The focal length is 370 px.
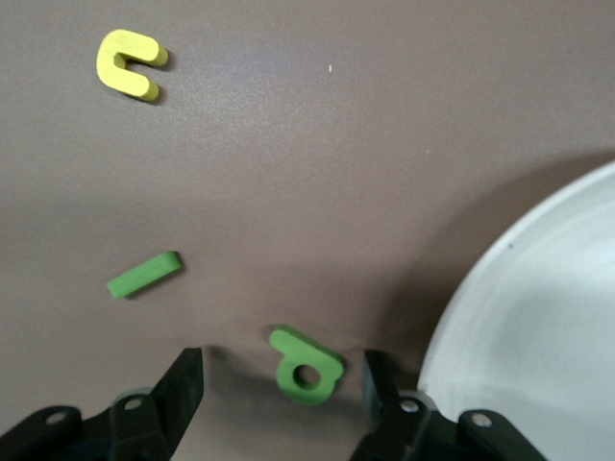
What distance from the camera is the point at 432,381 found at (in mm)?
139

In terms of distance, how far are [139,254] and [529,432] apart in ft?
0.576

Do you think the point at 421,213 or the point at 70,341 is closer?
the point at 421,213

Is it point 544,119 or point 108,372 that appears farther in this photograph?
point 108,372

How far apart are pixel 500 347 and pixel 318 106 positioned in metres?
0.118

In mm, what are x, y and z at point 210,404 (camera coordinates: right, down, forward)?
(-43, 75, 161)

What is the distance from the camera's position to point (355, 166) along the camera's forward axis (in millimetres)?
147

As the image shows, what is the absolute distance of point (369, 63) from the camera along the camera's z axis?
14.4 cm

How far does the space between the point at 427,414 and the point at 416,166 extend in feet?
0.286

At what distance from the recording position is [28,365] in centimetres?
17.0

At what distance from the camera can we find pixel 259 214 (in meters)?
0.153

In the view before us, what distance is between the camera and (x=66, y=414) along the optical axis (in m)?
0.105

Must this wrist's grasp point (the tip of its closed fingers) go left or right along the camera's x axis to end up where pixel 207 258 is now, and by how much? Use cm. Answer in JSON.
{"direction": "left", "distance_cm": 3.2}

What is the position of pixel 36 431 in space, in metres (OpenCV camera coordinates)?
(-0.073, 0.053, 0.098)

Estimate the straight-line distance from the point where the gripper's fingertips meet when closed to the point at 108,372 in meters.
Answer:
0.080

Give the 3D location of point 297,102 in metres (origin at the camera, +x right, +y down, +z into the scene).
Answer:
(-0.005, -0.052, 0.148)

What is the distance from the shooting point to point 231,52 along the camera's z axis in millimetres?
149

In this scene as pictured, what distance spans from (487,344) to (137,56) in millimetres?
177

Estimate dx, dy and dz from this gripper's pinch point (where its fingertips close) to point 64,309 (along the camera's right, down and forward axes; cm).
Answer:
(-9.9, -2.5, 0.2)

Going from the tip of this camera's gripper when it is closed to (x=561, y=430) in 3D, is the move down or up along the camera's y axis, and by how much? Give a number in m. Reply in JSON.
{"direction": "down", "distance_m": 0.019}

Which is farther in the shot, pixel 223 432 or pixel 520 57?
pixel 223 432

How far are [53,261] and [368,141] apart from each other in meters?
0.147

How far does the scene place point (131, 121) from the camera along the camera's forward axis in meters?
0.156

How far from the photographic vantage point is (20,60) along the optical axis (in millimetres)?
159

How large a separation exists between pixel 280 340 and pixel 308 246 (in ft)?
0.130
